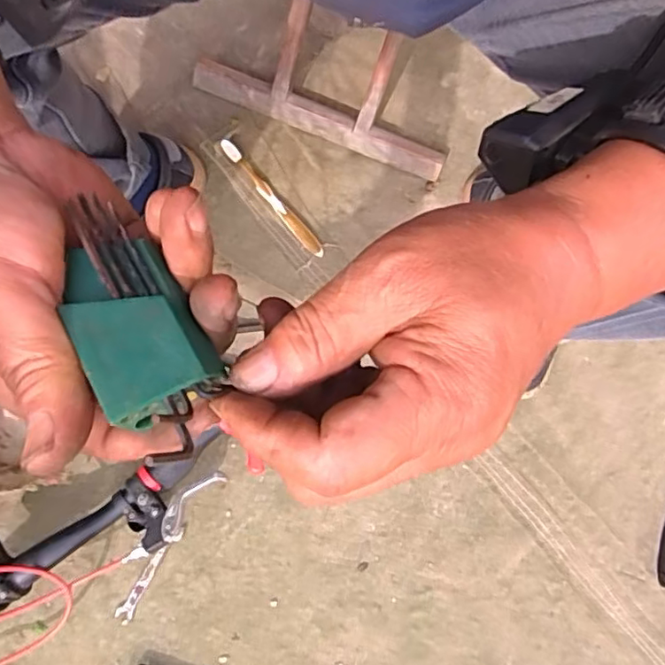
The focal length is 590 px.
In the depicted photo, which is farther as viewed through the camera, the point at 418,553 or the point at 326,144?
the point at 326,144

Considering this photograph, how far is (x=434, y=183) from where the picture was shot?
74.4 cm

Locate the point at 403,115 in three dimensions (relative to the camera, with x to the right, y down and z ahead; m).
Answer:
(0.089, -0.277, 0.755)

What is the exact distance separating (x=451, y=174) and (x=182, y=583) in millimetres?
576

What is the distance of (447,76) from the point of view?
76.3 cm

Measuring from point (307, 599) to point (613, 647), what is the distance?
1.109 feet

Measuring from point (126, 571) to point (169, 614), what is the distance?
0.066 meters

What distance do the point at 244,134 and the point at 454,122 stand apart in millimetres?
267

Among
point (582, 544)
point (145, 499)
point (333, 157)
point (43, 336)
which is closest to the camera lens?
point (43, 336)

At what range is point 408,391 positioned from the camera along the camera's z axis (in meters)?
0.172

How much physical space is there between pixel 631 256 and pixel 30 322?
0.193m

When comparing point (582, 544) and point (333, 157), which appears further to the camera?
point (333, 157)

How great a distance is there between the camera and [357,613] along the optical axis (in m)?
0.654

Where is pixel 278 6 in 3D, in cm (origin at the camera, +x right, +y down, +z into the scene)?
(-7.0, -42.0, 76.3)

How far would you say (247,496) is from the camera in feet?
2.199

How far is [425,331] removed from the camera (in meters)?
0.179

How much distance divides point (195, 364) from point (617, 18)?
301 millimetres

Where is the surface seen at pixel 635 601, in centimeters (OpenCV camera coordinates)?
(33.3, 29.6, 65.8)

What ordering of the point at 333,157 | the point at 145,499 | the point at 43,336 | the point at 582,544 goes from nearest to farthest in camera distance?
1. the point at 43,336
2. the point at 145,499
3. the point at 582,544
4. the point at 333,157

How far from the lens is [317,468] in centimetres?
16.7

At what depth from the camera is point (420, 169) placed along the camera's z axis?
72.6cm

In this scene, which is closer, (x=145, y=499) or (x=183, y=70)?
(x=145, y=499)

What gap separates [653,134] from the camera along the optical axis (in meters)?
0.208
